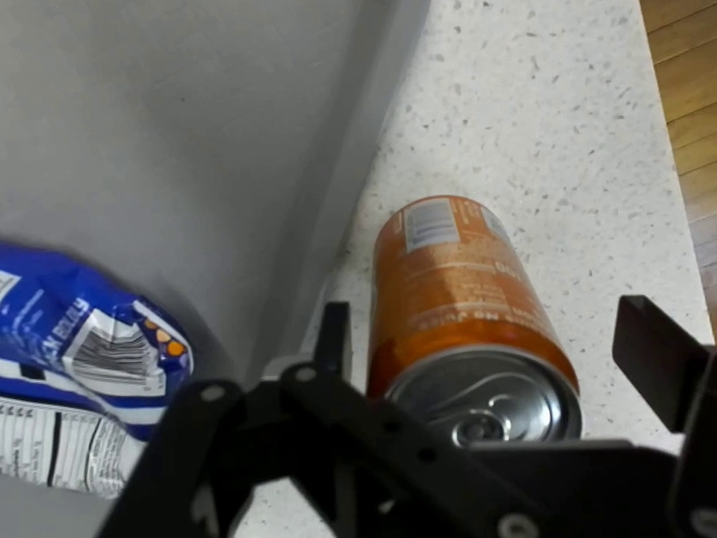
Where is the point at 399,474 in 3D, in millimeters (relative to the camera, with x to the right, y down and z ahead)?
(6, 31, 83)

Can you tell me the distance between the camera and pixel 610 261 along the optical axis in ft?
0.72

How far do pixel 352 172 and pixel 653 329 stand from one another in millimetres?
114

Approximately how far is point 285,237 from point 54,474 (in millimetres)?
140

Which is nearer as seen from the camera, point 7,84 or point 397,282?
point 397,282

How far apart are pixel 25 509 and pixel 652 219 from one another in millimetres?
340

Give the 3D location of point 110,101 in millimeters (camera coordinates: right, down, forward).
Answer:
(-88, -60, 200)

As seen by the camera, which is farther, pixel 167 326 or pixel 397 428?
pixel 167 326

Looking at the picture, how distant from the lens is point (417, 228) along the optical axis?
0.18 metres

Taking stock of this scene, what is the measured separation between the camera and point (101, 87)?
7.79 inches

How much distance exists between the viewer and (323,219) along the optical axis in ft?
0.70

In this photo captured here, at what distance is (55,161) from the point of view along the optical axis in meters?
0.21

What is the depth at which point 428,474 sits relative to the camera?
0.269 ft

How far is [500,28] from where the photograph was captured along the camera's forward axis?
18.5 cm

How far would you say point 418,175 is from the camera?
0.21 m

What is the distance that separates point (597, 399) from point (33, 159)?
0.26 meters

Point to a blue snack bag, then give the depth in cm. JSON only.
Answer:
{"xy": [50, 321], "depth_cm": 20.0}

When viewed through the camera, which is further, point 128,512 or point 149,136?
point 149,136
